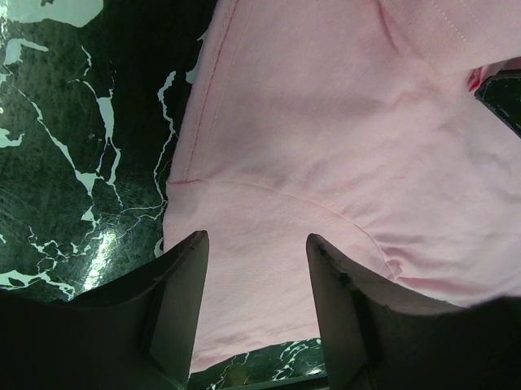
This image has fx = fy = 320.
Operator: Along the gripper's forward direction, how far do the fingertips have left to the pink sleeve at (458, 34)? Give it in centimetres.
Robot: 6.2 cm ahead.
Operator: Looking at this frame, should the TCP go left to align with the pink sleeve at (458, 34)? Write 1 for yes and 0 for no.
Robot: 0
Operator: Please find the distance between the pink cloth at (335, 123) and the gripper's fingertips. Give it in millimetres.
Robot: 72 mm from the fingertips.
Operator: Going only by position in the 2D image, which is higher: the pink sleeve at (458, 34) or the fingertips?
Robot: In the 2D image, the pink sleeve at (458, 34) appears higher than the fingertips.
